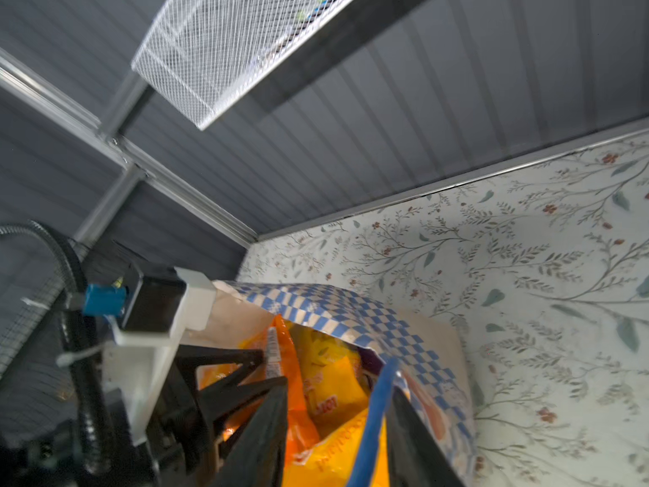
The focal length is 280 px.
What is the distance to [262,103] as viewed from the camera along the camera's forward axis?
532 mm

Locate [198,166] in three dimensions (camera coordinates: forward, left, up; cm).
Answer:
(75.1, 32.5, 18.7)

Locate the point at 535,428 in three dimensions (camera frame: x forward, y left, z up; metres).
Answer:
(0.294, -0.223, -0.183)

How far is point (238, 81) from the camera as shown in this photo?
13.81 inches

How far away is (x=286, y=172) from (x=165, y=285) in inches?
21.70

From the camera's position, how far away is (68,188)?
2.195ft

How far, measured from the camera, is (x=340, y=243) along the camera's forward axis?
65.2 cm

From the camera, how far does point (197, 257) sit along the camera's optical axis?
86.0 cm

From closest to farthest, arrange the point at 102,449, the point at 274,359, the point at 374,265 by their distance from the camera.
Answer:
1. the point at 102,449
2. the point at 274,359
3. the point at 374,265

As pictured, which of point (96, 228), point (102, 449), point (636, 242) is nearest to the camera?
point (102, 449)

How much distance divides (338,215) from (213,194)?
39.2 centimetres

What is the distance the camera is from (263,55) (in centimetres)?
31.9

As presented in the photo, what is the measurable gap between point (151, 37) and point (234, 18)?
0.332 feet

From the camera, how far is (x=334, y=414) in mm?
265

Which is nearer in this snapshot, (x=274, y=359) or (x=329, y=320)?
(x=329, y=320)

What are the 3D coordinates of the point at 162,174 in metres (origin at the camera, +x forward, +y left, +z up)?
(0.795, 0.440, 0.178)

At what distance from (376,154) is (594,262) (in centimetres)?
37.3

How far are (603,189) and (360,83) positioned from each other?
364mm

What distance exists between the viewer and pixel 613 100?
37.2cm

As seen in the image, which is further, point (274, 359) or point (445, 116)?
point (445, 116)

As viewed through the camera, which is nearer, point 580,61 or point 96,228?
point 580,61

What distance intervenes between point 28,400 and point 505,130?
0.97m

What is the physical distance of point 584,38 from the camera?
32.7cm
